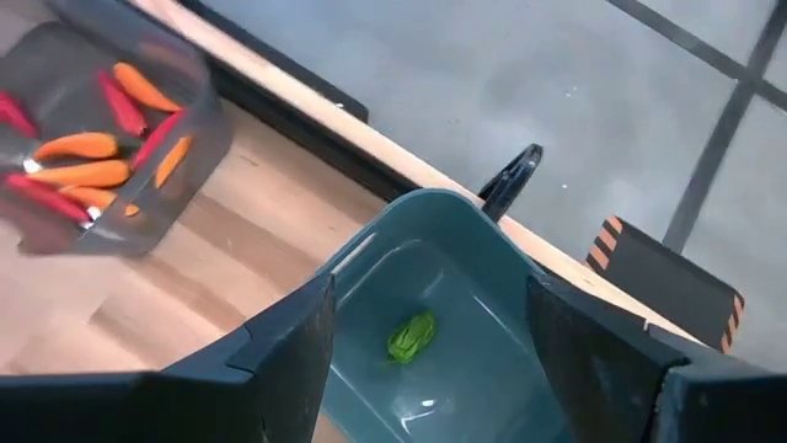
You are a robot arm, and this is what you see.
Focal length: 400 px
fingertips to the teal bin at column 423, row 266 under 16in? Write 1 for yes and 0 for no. 1
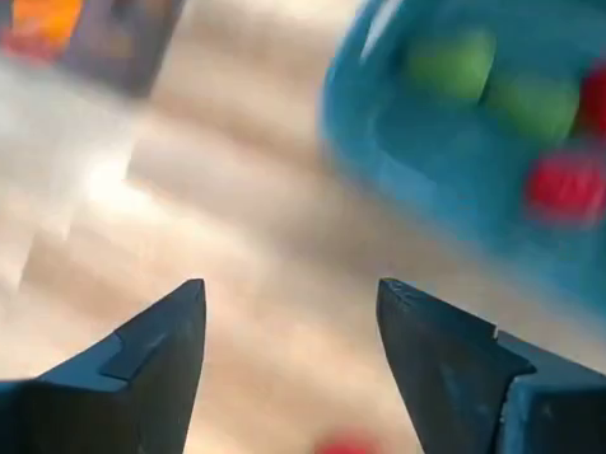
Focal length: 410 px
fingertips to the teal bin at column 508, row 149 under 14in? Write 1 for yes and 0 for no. 1
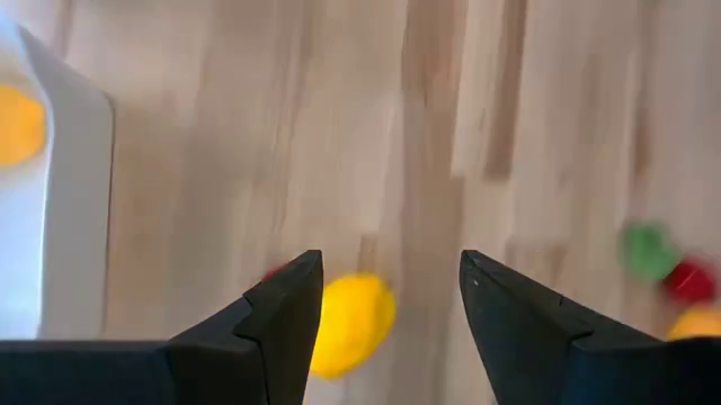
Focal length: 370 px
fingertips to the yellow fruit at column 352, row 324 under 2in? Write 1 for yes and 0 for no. 0
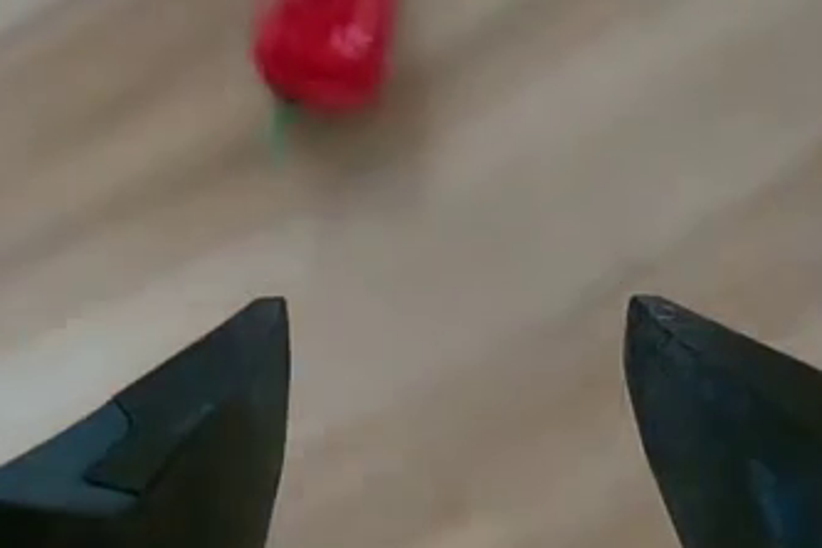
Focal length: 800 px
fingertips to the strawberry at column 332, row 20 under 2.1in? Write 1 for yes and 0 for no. 0
